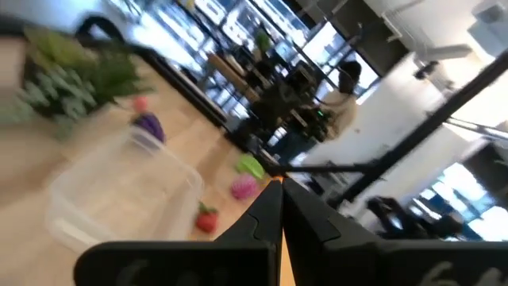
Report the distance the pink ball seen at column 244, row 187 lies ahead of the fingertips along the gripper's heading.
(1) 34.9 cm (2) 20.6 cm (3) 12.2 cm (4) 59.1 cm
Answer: (1) 34.9 cm
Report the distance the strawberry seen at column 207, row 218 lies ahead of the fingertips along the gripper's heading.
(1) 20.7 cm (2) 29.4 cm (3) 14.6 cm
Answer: (1) 20.7 cm
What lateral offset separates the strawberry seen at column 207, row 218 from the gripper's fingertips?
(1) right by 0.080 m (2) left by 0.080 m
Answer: (2) left by 0.080 m
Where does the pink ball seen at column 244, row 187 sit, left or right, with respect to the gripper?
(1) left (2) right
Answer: (1) left
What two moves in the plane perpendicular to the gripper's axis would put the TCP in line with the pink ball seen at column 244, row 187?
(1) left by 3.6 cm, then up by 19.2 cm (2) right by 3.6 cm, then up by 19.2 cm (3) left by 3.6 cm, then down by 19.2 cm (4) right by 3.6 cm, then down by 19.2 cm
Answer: (3) left by 3.6 cm, then down by 19.2 cm
